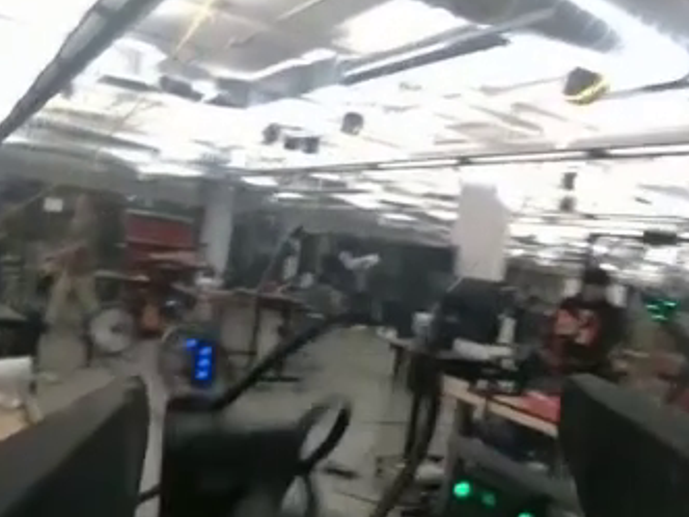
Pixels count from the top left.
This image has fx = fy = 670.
Where along the depth axis is the point at (x=40, y=67), counting from the camera, in feet?
It's roughly 14.6 feet from the lens.
I need to know which is nearer the camera, the point at (x=490, y=387) or the point at (x=98, y=175).
The point at (x=490, y=387) is the nearer one.
The point at (x=362, y=337) or the point at (x=492, y=239): which one is farther away from the camera?
The point at (x=362, y=337) is the farther one.
If I'm looking through this camera, how far away is the point at (x=125, y=189), in feet?
About 17.9 feet from the camera.
Tell me the distance from the viewpoint to the point at (x=241, y=90). I need it in feet.
It's roughly 17.9 feet from the lens.
